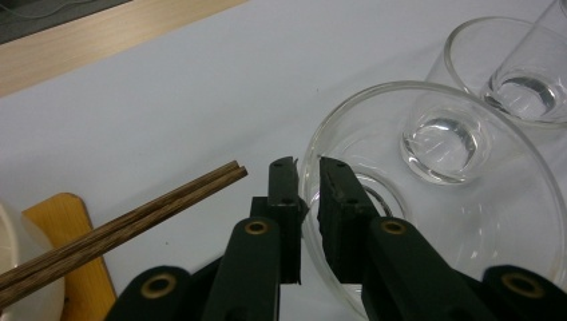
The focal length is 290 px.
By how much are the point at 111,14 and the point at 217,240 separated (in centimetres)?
28.3

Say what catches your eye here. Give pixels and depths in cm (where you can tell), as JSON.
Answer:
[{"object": "chopsticks", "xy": [126, 224], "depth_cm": 11.2}, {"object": "glass", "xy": [428, 221]}, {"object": "clear tumbler", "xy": [428, 201]}]

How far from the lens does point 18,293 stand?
10.2 centimetres

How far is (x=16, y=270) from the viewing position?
0.10 meters

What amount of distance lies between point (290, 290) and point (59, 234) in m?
0.15

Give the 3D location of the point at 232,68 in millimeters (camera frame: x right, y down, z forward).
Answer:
(-44, -80, 250)

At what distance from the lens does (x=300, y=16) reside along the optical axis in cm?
28.3

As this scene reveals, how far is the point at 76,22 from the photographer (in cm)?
30.4

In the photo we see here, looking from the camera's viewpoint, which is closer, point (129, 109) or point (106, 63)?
point (129, 109)

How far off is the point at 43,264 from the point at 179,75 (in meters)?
0.18

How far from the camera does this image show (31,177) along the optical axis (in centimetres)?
20.2

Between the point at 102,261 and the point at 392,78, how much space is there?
25.4 centimetres

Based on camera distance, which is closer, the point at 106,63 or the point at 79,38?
the point at 106,63

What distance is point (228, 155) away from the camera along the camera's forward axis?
0.21 m

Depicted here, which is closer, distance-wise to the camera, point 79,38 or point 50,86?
point 50,86

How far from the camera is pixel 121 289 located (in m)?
0.17

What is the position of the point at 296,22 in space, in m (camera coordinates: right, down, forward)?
(0.013, -0.135, 0.279)

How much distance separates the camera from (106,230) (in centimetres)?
11.1
